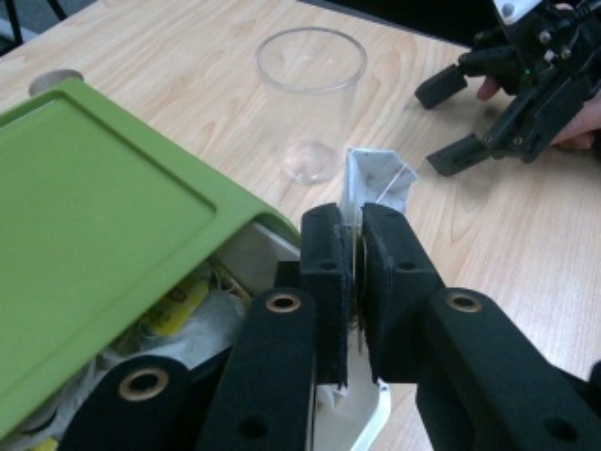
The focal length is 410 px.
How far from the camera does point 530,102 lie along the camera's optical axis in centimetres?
27.2

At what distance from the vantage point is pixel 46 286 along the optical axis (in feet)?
0.426

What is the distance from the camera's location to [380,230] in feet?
0.310

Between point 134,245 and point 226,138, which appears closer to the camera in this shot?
point 134,245

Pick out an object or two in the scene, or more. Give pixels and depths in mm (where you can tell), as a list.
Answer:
- green lid (55, 226): 144 mm
- clear cup (310, 93)
- thin white sachet (372, 185)

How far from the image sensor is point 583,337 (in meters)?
0.243

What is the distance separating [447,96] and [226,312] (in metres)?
0.275

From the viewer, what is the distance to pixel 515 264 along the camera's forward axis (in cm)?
27.3

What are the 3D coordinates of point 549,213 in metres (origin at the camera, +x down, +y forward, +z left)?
(-0.009, 0.297, -0.185)

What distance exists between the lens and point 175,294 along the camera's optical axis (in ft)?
0.643

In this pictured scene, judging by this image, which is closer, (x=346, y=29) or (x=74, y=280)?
(x=74, y=280)

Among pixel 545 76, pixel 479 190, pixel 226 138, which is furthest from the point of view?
pixel 226 138

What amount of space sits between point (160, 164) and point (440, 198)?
0.220 m

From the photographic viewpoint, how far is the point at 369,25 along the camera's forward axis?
0.450 metres

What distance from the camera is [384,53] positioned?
0.418 m

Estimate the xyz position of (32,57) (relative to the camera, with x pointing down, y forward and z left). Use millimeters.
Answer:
(-174, 426, 276)

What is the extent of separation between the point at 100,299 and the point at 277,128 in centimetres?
18.2

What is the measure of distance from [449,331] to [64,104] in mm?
189
